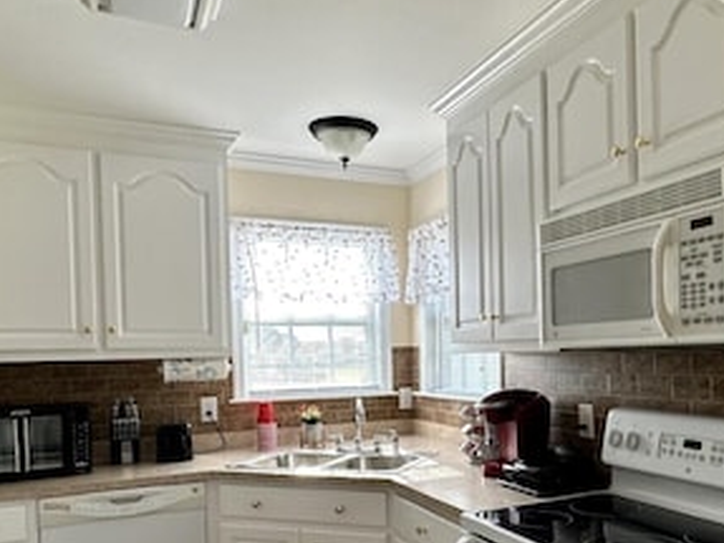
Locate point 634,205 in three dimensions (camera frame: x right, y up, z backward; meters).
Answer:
(0.68, 0.16, -1.62)

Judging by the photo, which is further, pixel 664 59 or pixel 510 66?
pixel 510 66

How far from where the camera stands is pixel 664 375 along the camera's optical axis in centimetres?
197

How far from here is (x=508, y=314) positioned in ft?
7.40

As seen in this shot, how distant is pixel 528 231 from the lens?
7.07 ft

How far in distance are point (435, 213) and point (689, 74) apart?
6.97 ft

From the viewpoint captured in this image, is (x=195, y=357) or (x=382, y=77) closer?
(x=382, y=77)

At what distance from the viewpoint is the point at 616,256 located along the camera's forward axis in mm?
1664

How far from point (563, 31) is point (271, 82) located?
3.77 ft

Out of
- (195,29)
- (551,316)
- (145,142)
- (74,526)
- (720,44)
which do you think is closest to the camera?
(720,44)

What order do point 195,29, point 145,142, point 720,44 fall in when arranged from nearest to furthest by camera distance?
point 720,44
point 195,29
point 145,142

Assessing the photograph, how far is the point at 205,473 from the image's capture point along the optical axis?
2879mm

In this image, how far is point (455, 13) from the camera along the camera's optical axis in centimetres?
214

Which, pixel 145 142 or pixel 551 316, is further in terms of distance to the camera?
pixel 145 142

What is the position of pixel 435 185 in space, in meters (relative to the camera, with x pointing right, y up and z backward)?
(0.42, 0.44, -3.68)

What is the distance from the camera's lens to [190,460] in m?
3.20

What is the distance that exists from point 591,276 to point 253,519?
179cm

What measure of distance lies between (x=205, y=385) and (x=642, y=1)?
103 inches

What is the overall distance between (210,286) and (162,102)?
798 millimetres

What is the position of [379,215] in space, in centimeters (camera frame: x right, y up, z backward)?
(13, 29, -392)

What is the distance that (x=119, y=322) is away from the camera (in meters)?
3.09

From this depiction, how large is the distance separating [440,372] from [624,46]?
2.26 metres

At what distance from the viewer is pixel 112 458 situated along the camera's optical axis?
319 cm
